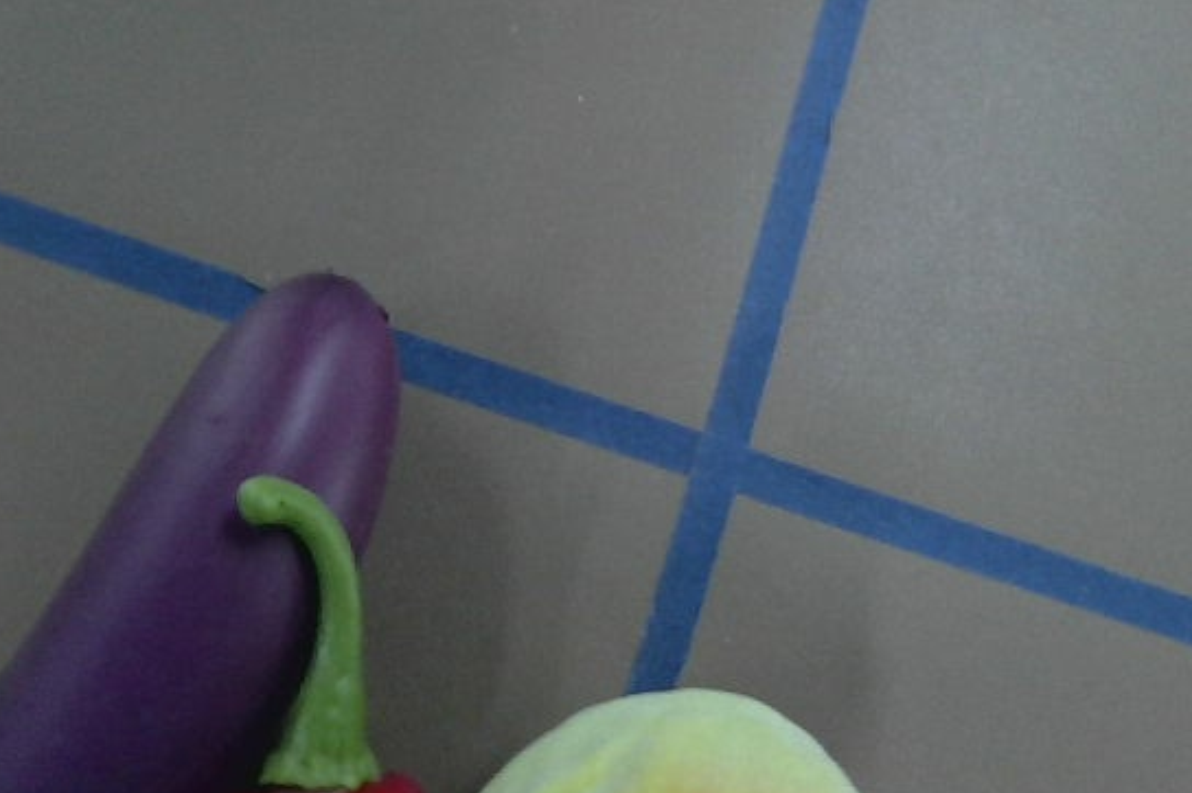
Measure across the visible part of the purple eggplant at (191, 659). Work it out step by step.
Real span ~ 4.0 cm
Edge pixels: (68, 578), (282, 720)
Span in pixels = sqrt((282 - 68)**2 + (720 - 578)**2) = 257 px
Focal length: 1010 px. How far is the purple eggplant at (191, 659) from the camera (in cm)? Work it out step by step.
Depth = focal length * real span / span in pixels = 1010 * 4.0 / 257 = 15.7 cm
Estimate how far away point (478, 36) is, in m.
0.220
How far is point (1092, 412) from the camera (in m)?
0.222
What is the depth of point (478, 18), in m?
0.221
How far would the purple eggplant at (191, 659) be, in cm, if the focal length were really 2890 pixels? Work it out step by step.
Depth = focal length * real span / span in pixels = 2890 * 4.0 / 257 = 45.0 cm
